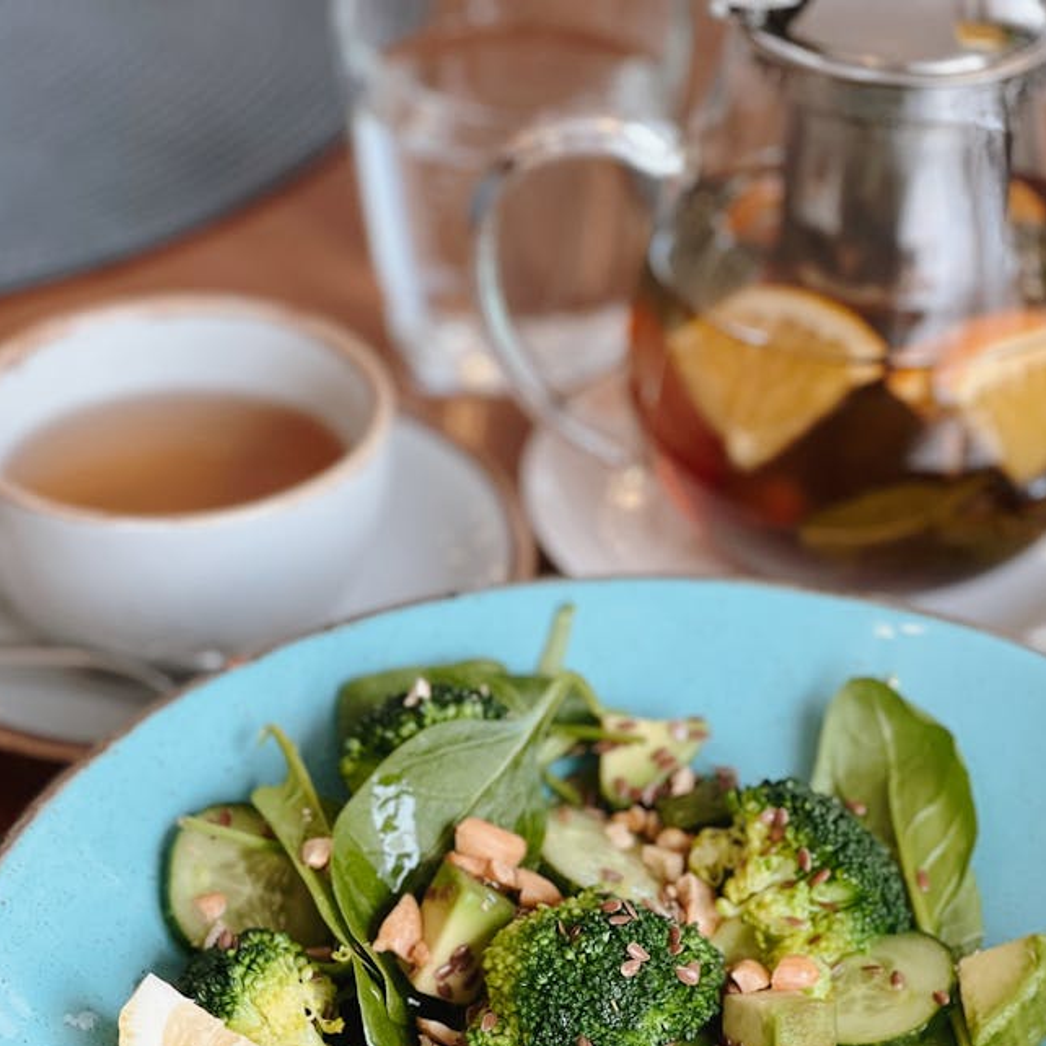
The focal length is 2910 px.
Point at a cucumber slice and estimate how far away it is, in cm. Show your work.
Location: (235, 877)
Opposite edges: (170, 839), (328, 932)
Apparent size = √((328 - 170)² + (932 - 839)²) = 183 px
Real size ≈ 3.4 cm
Distance from the camera = focal length × real size / apparent size = 2910 × 3.4 / 183 = 54.1 cm
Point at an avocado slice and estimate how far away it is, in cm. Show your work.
Location: (458, 932)
Opposite edges: (445, 1001), (468, 872)
Apparent size = √((468 - 445)² + (1001 - 872)²) = 131 px
Real size ≈ 2.4 cm
Distance from the camera = focal length × real size / apparent size = 2910 × 2.4 / 131 = 53.3 cm
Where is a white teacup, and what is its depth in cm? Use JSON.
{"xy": [134, 549], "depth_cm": 63.6}
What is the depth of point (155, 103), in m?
0.879
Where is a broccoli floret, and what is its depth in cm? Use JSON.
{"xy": [588, 997], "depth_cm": 50.1}
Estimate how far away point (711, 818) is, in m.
0.558
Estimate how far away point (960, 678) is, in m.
0.566
